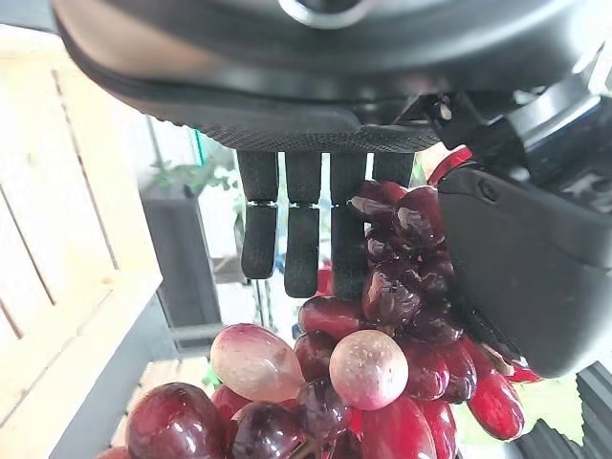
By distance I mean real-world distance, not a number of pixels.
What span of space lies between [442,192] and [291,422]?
0.065 m

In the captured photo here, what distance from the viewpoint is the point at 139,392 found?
632 mm

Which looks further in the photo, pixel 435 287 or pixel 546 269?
pixel 435 287

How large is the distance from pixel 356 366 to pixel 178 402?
0.141 ft

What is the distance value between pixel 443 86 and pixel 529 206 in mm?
23

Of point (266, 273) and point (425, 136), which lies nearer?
point (425, 136)

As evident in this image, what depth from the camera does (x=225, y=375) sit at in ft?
0.249

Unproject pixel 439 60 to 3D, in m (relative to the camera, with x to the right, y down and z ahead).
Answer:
(0.014, -0.021, 0.035)

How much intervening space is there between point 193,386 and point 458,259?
2.83 inches

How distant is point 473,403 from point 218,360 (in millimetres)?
71

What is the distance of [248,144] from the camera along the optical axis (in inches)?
2.79

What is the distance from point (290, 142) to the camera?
0.070 meters

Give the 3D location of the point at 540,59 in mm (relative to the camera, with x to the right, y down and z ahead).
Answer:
(27, -22, 36)

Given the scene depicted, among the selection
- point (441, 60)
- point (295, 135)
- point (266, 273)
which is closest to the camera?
point (441, 60)

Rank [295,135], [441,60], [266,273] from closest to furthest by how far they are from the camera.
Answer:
[441,60]
[295,135]
[266,273]

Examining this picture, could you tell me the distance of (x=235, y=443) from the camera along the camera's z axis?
7.5 cm

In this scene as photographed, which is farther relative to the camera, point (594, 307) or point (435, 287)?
point (435, 287)

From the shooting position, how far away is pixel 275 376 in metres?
0.076

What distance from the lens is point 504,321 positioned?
0.062 meters

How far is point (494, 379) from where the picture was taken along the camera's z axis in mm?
79

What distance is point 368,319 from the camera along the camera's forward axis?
0.275ft

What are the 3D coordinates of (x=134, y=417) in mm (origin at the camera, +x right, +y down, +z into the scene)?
(-45, 42, 69)
